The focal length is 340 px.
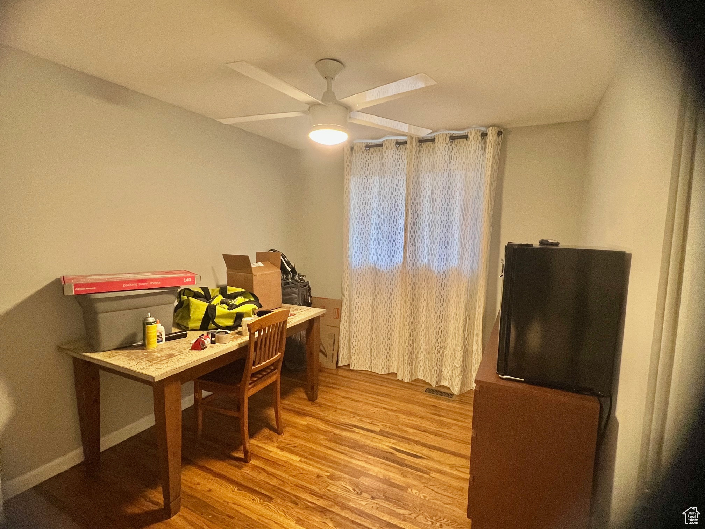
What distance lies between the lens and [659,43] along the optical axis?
1.12 meters

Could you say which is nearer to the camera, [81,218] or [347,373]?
[81,218]

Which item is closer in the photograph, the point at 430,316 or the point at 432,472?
the point at 432,472

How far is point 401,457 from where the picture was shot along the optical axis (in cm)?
213

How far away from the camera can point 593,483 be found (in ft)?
4.94

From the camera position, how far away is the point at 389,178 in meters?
3.19

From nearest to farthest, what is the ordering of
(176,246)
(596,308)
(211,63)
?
(596,308)
(211,63)
(176,246)

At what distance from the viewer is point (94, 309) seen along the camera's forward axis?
5.60 ft

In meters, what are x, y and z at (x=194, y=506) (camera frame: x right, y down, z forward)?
(-0.81, 1.23, 1.71)

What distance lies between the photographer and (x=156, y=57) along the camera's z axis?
1747 millimetres

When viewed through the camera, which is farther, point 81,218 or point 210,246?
point 210,246

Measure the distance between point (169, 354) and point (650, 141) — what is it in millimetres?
2259

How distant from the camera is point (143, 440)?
2242 mm

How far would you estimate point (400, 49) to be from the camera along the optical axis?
1.60m

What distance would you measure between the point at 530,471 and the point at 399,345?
1903 mm

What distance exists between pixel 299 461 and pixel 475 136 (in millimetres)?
2746

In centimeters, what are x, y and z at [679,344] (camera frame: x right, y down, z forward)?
(91, 22, 94)

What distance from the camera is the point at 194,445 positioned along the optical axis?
2.19 metres

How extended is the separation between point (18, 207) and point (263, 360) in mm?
1510

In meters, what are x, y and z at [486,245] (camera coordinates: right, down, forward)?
(1.13, -0.16, 2.84)

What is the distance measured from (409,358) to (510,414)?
1870 millimetres

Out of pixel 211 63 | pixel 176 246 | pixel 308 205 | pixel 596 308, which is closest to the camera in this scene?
pixel 596 308

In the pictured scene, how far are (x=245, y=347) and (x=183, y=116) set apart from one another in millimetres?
1759
